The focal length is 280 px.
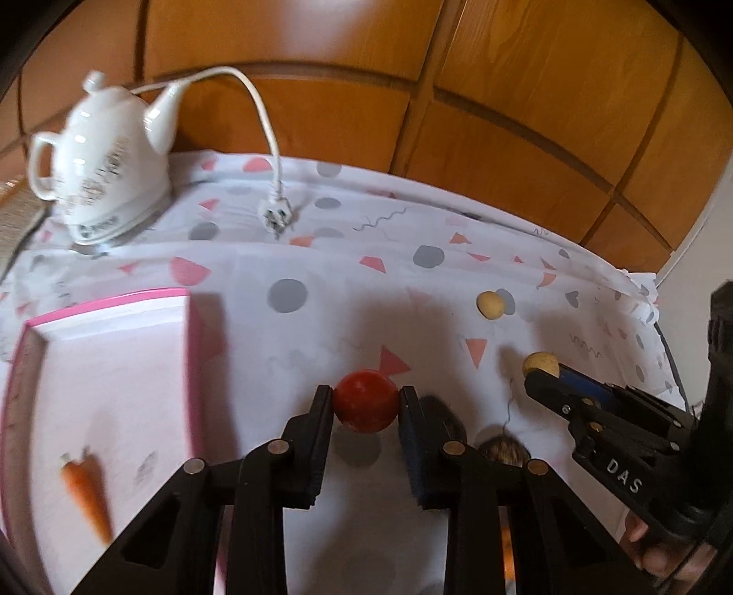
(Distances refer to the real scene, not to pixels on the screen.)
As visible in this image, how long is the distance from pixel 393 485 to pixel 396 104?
372 mm

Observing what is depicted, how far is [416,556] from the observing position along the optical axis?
11.8cm

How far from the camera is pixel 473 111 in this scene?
26.2cm

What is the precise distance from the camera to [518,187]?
1.112ft

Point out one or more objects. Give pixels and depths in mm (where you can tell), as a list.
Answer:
- carrot (86, 492)
- pink tray (195, 366): 149 mm
- red fruit (365, 401): 111 mm
- kettle (99, 160)
- tablecloth (348, 284): 228 mm

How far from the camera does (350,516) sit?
0.128 m

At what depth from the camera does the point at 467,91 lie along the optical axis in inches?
9.40

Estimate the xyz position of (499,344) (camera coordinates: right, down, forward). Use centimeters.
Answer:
(12.6, 2.4, 24.0)

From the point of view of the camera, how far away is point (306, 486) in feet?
0.222

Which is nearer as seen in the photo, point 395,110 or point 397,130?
point 395,110

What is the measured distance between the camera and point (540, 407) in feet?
0.679

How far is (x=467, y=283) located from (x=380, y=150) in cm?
20.0

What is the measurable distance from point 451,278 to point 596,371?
0.739 feet

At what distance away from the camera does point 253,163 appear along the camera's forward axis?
287 mm

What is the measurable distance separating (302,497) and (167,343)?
157mm

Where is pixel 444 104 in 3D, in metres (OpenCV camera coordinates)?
(0.097, -0.262, 0.260)

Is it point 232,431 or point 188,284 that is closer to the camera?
point 232,431

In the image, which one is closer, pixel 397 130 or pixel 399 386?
pixel 399 386
